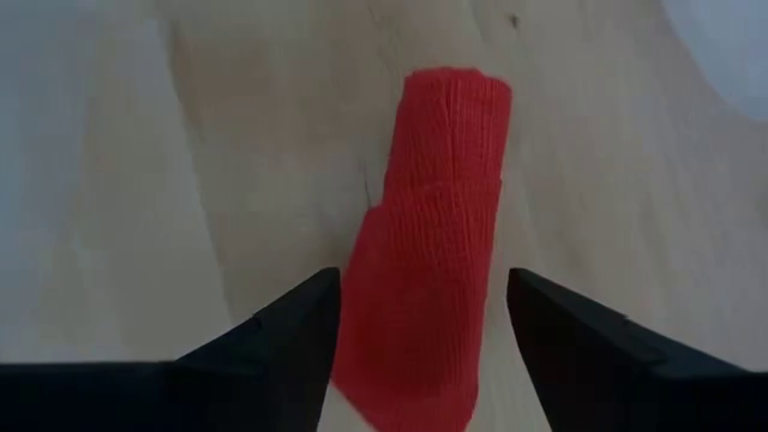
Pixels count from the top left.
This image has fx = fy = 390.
- Relative to my fingertips, how far to the side is the bandage?
- Right 3 millimeters.
- Gripper-frame vertical error to the bandage?
- Up 6 millimeters.
- Could you estimate how far the bandage is from the camera?
a) 115 millimeters
b) 50 millimeters
c) 76 millimeters
d) 174 millimeters
- a)
